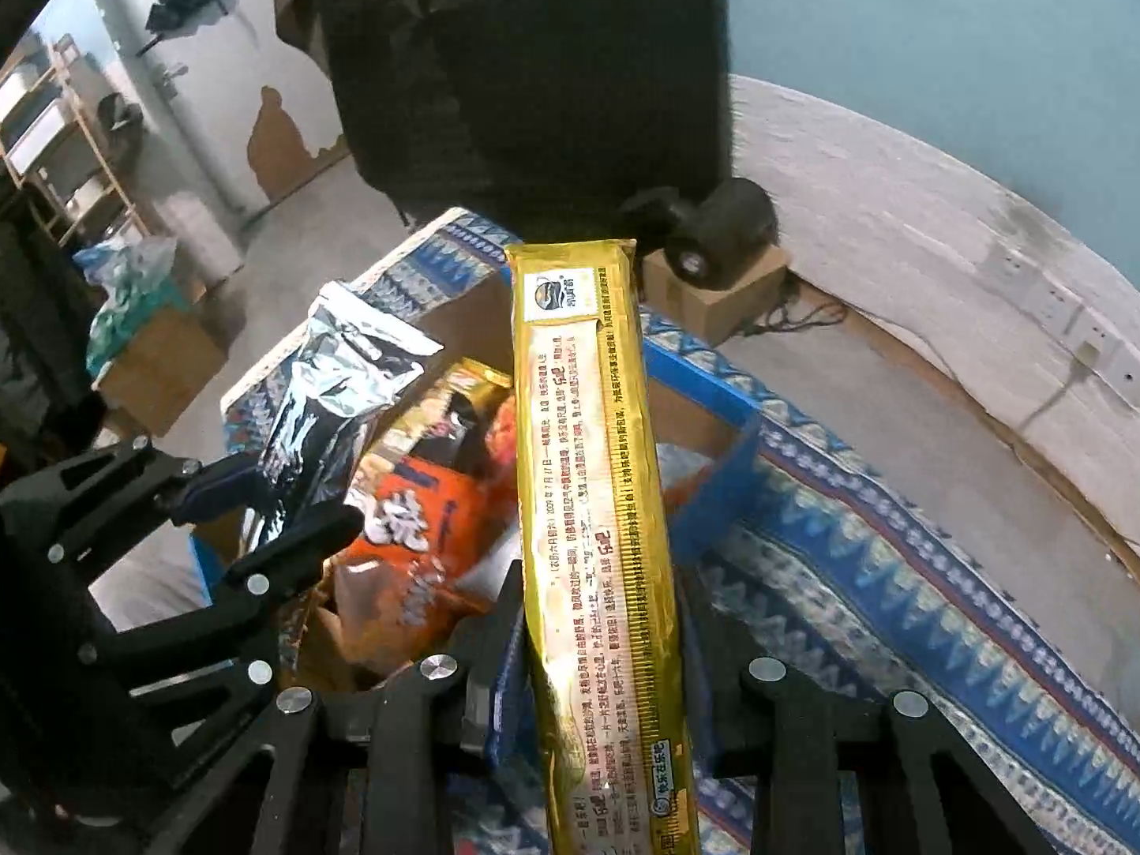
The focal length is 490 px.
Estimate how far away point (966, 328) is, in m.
0.62
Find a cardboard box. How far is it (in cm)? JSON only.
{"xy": [713, 317], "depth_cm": 79.4}
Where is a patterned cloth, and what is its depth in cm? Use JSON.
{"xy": [841, 578], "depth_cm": 27.6}
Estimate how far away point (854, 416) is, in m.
0.76
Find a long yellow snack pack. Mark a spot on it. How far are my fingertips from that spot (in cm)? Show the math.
Where the fingertips would meet: pixel (607, 591), depth ≈ 12.9 cm
Long yellow snack pack: pixel (590, 506), depth ≈ 10.0 cm
Ahead = object depth − fingertip depth = 10.0 − 12.9 = -2.9 cm
Right of the fingertips ≈ -0.4 cm
Down from the fingertips ≈ -2.6 cm
Total distance = √(ahead² + right² + down²) = √((-2.9)² + (-0.4)² + (-2.6)²) = 3.9 cm
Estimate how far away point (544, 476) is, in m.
0.10
